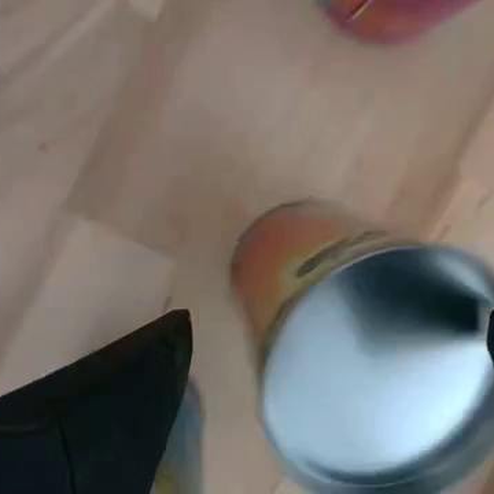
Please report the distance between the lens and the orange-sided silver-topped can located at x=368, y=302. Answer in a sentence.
That's 10.6 centimetres.
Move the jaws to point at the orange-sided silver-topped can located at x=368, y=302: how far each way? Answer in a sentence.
Adjust 0.4 centimetres to the right and 0.7 centimetres up.
